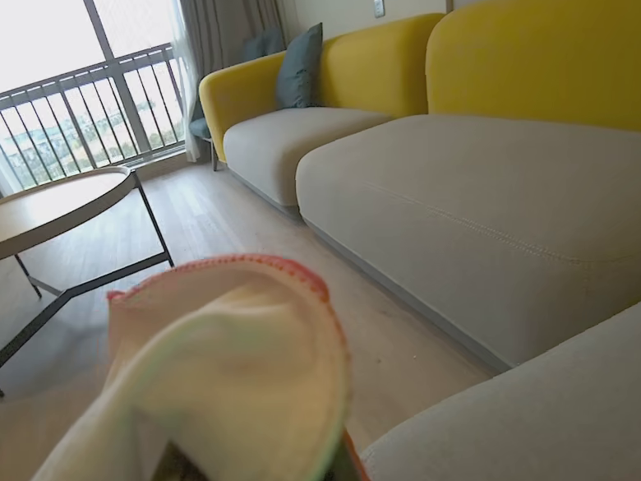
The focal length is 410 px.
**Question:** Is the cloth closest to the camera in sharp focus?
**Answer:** No, the cloth closest to the camera looks blurry.

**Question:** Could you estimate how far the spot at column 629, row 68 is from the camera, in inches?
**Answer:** around 38.6 inches

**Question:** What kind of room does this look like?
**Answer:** A living room

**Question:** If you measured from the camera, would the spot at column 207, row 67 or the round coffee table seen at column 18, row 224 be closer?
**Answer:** the round coffee table seen at column 18, row 224

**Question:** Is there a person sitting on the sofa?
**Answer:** No, nobody is sitting on the sofa.

